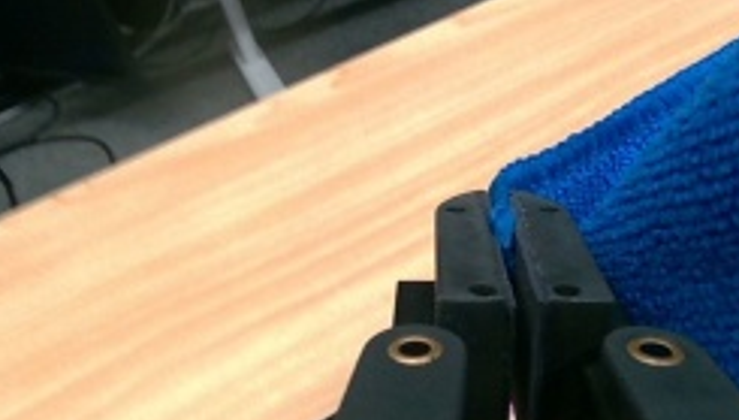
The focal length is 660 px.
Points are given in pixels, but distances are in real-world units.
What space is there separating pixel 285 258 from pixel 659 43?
0.193 m

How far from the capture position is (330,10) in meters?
1.714

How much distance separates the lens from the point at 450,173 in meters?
0.256

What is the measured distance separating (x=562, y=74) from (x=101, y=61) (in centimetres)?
129.9

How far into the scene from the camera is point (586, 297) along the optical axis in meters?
0.076

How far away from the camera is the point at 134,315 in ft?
0.789

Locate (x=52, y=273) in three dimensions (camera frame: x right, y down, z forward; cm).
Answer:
(-12.2, 2.5, 26.6)

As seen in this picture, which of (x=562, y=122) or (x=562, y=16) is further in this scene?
(x=562, y=16)

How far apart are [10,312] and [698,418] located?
257mm

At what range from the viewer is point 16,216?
0.297m

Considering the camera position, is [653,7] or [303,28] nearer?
[653,7]

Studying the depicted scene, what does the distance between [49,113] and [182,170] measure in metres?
1.506

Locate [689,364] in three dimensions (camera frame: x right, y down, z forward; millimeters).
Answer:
(33, 16, 65)

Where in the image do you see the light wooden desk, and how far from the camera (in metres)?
(167, 288), 0.246 metres

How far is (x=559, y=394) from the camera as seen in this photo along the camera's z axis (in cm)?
7.8

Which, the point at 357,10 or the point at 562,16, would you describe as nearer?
the point at 562,16

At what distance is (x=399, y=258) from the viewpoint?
0.762 feet

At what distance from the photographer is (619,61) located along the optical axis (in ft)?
0.933
